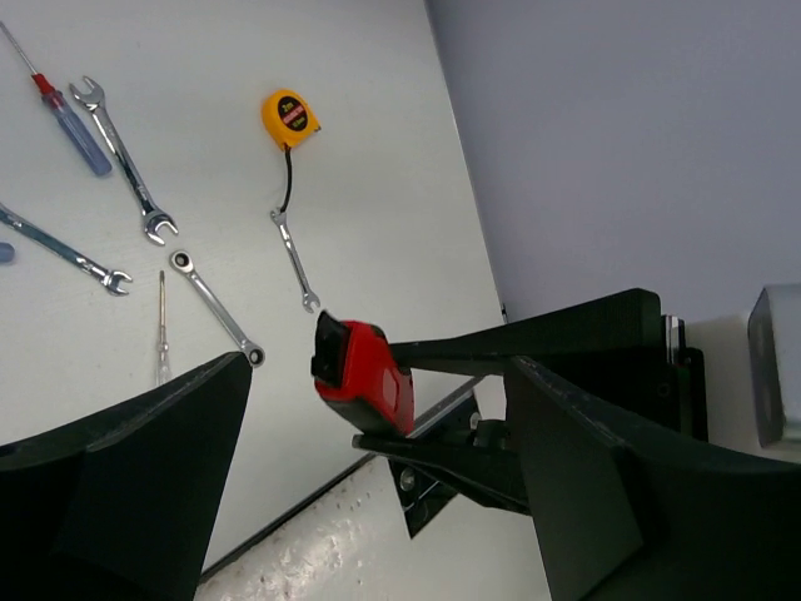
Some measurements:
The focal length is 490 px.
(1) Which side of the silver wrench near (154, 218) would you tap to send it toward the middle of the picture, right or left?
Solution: left
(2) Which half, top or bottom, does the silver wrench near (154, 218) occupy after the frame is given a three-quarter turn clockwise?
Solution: bottom
